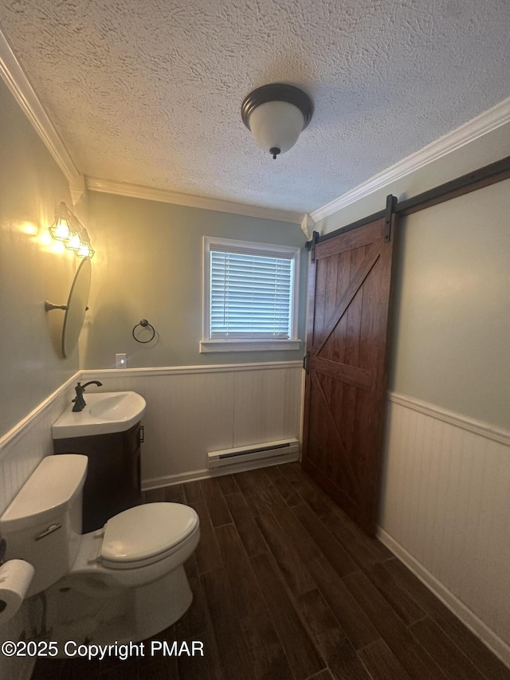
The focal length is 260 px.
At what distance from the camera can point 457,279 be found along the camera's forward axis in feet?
4.34

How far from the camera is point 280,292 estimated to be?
8.32 feet

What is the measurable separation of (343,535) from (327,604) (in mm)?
496

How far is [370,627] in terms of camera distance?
4.03 feet

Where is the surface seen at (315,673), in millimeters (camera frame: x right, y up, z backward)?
(249, -1360, -1063)

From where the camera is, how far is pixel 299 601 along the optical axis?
4.37 ft

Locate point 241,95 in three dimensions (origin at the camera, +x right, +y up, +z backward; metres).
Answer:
(-0.06, 1.04, -1.11)

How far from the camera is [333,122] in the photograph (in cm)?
125

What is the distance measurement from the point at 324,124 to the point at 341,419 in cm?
189

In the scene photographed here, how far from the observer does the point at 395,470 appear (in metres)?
1.66

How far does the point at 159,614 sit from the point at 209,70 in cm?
235

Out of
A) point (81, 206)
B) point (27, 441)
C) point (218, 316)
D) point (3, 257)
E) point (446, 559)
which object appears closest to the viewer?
point (3, 257)

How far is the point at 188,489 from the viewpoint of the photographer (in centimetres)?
219

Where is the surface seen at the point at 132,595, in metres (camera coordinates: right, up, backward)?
(-0.59, -1.23, -1.26)

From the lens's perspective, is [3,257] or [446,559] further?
[446,559]

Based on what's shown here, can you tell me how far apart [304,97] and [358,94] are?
0.76 feet

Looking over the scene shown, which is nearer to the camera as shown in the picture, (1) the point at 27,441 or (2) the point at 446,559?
(1) the point at 27,441

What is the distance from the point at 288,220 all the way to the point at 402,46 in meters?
1.59

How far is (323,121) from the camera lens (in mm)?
1244

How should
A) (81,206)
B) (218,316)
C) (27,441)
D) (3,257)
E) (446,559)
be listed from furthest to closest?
1. (218,316)
2. (81,206)
3. (446,559)
4. (27,441)
5. (3,257)

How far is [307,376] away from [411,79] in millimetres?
2032

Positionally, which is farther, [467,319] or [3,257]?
[467,319]

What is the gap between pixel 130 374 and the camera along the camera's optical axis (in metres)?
2.06
